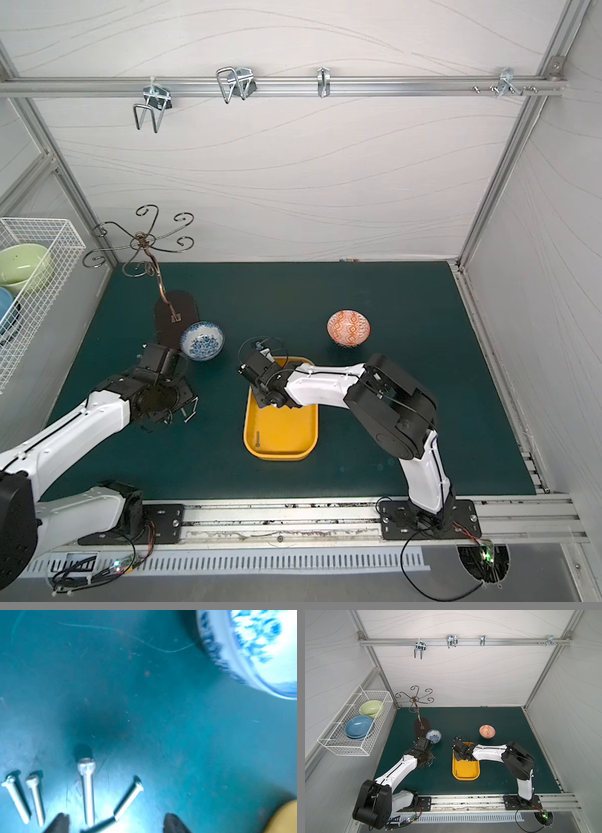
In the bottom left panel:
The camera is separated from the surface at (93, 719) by 0.120 m.
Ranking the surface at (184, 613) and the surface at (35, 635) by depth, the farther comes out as the surface at (184, 613).
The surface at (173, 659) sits 0.143 m from the camera.
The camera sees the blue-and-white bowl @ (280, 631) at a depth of 0.158 m.
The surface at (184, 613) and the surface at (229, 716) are 0.091 m apart.
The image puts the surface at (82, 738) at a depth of 0.118 m.
